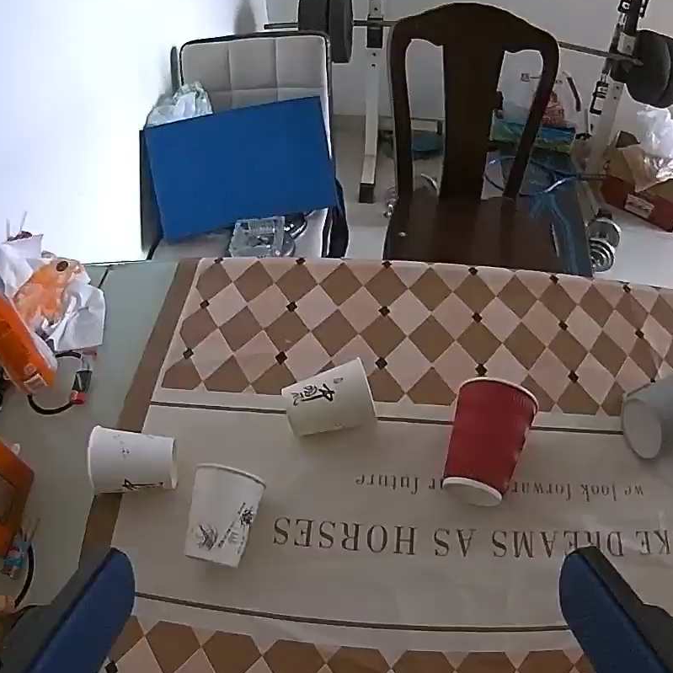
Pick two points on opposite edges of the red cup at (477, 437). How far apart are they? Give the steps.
Real size: about 7.5 cm
Endpoints: (451, 428), (521, 453)
Size in the image = sqrt((521 - 451)^2 + (453 - 428)^2) = 74 px
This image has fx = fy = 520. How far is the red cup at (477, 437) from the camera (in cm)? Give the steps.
Depth = focal length * real size / size in the image = 520 * 7.5 / 74 = 52.7 cm
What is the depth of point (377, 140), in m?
2.185
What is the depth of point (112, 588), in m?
0.099
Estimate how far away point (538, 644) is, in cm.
43.8
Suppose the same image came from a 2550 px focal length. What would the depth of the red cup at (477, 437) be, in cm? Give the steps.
Depth = focal length * real size / size in the image = 2550 * 7.5 / 74 = 258.4 cm
